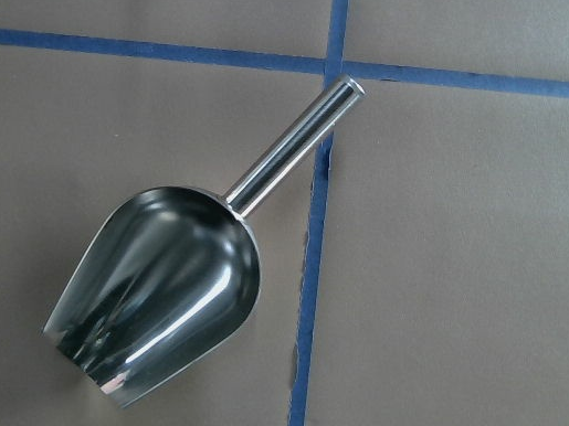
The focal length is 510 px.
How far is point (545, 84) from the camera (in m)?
0.321
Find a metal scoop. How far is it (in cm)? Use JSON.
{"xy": [165, 283], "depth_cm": 30.0}
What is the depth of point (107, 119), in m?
0.328
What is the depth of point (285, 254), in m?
0.325
